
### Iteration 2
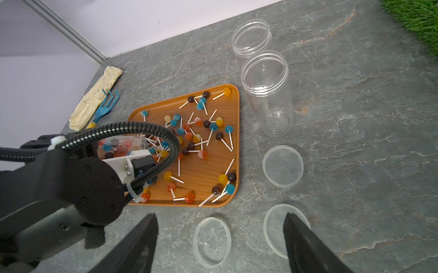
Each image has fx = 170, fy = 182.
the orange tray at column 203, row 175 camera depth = 29.7 cm
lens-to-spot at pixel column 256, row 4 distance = 43.2 cm
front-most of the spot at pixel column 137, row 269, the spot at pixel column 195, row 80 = The spot at pixel column 137, row 269

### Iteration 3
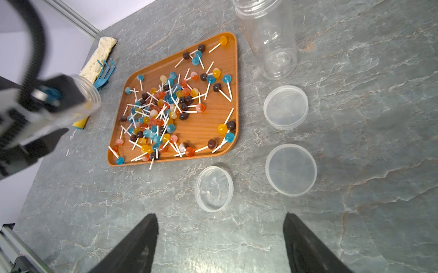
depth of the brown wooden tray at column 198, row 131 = 28.4 cm
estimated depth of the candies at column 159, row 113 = 32.9 cm
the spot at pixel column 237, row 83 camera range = 26.3 cm

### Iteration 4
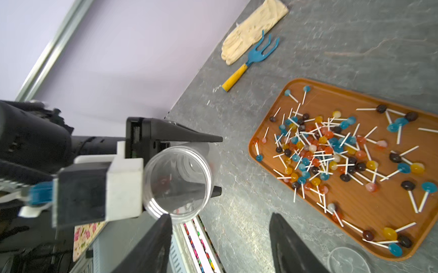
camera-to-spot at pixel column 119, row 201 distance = 10.4 cm
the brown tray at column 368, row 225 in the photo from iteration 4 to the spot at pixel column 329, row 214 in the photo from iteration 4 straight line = 5.3 cm
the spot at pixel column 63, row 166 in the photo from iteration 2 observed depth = 13.1 cm
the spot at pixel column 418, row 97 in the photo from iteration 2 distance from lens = 21.7 cm
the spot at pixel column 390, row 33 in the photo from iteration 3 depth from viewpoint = 19.5 cm
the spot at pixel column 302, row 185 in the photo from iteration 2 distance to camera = 23.3 cm
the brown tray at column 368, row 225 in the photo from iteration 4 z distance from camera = 27.7 cm
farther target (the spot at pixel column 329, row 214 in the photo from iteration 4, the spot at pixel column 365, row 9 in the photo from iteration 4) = The spot at pixel column 365, row 9 in the photo from iteration 4
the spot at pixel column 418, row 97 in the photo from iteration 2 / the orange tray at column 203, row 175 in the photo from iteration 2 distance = 31.6 cm
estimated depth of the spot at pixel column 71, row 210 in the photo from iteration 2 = 12.8 cm
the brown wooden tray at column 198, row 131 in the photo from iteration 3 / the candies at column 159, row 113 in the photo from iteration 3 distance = 9.9 cm
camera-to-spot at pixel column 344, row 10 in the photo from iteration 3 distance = 22.9 cm
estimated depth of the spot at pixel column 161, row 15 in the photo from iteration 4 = 56.8 cm
